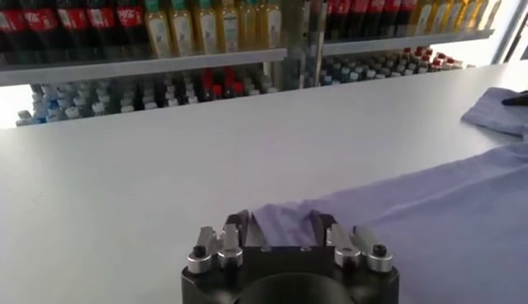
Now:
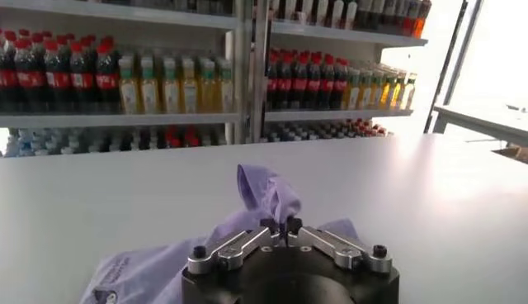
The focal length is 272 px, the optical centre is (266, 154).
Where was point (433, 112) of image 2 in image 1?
[523, 30]
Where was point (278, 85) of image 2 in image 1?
[334, 8]
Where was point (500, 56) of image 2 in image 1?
out of view
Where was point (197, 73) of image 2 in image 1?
out of view
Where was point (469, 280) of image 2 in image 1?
out of view
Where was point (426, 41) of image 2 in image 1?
out of view
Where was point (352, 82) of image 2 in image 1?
out of view
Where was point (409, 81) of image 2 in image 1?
out of view
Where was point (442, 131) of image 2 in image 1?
out of view
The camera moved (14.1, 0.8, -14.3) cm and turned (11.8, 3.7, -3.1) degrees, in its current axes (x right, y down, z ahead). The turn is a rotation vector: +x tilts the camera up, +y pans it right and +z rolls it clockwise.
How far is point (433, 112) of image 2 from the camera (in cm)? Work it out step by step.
Same point in image 1: (523, 30)
Lens distortion: small
Without the rotation = (523, 30) rotated by (-11.8, -3.7, 3.1) degrees = (482, 109)
Shift in x = 482 - 433 = 49 px
Pixels from centre = 482 - 266 = 216 px
Depth = (focal length × move right - pixels from centre × move ahead) / shift = (272 × 14.1 - 216 × (-14.3)) / 49 = (3835.2 - (-3088.8)) / 49 = 6924 / 49 = 141.3 cm
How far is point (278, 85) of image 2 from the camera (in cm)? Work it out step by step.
Same point in image 1: (334, 8)
Lens distortion: small
Without the rotation = (334, 8) rotated by (-11.8, -3.7, 3.1) degrees = (317, 78)
Shift in x = 317 - 278 = 39 px
Pixels from centre = 317 - 266 = 51 px
Depth = (focal length × move right - pixels from centre × move ahead) / shift = (272 × 14.1 - 51 × (-14.3)) / 39 = (3835.2 - (-729.3)) / 39 = 4564.5 / 39 = 117.0 cm
